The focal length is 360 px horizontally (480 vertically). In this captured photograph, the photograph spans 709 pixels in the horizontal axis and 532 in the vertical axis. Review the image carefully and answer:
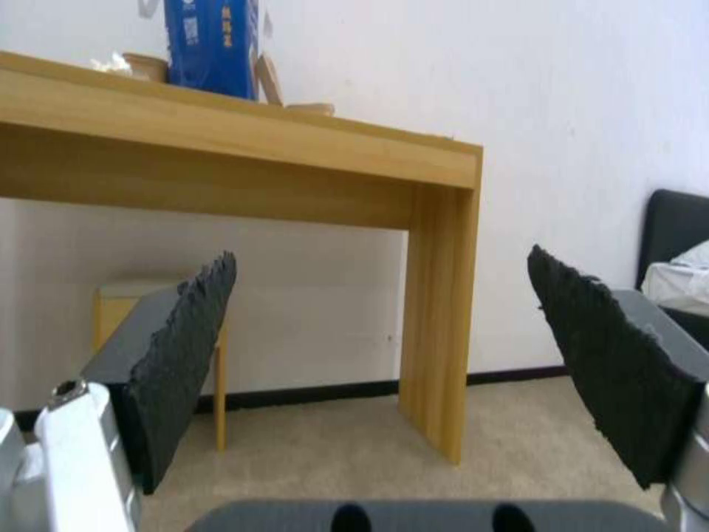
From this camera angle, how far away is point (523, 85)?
165.9cm

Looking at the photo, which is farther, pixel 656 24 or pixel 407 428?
pixel 656 24

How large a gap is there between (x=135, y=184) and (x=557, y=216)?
1.82 metres

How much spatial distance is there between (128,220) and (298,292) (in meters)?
0.60

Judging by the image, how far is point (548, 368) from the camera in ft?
6.12

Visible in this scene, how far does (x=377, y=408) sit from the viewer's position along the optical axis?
143.4 centimetres

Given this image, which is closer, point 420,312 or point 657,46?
point 420,312

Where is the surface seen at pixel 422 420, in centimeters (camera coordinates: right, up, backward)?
(23.8, -41.4, -130.0)

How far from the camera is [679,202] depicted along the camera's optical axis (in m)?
2.08

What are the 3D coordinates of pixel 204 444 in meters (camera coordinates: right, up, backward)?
(-0.480, -0.416, -1.123)

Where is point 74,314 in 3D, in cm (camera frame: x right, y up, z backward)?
(-90.1, -10.9, -112.9)

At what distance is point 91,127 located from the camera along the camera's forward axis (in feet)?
2.47

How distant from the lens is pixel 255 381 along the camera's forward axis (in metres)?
1.35

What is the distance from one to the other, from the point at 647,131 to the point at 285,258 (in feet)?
6.70

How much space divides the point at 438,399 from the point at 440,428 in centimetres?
7.3

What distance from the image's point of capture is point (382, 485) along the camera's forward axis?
3.393 feet

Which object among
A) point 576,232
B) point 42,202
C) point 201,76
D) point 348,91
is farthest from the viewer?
point 576,232

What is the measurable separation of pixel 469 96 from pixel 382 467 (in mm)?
1196

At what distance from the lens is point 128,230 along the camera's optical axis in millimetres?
1162

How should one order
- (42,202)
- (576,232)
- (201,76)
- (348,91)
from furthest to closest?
(576,232), (348,91), (42,202), (201,76)

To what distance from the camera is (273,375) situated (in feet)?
4.51

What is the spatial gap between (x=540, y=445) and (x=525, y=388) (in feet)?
1.52

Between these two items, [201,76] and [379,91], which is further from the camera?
[379,91]
